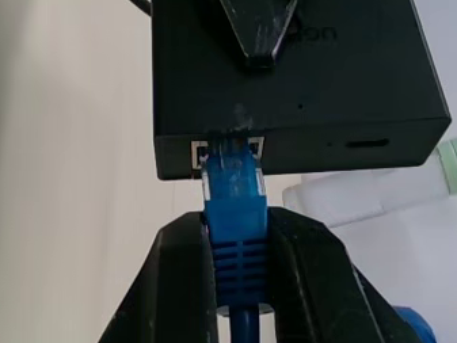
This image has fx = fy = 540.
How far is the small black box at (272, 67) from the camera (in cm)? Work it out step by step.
True size ~ 5.4 cm
Opposite edges: (154, 75), (430, 58)
Apparent size = sqrt((430 - 154)**2 + (75 - 58)**2) = 277 px
Depth = focal length * true size / apparent size = 540 * 5.4 / 277 = 10.5 cm
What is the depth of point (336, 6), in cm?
10.8
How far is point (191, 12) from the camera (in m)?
0.107
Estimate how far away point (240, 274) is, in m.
0.088
